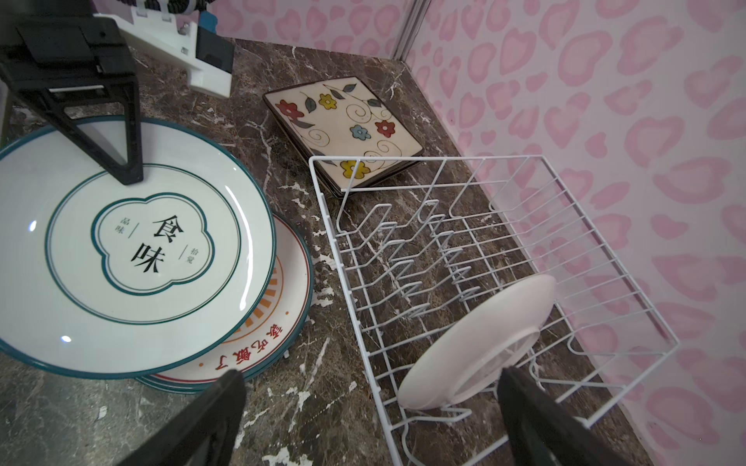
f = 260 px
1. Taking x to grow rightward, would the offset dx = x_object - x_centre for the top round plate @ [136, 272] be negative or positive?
negative
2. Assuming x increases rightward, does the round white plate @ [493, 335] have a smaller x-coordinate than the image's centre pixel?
no
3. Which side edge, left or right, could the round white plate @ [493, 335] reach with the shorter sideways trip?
right
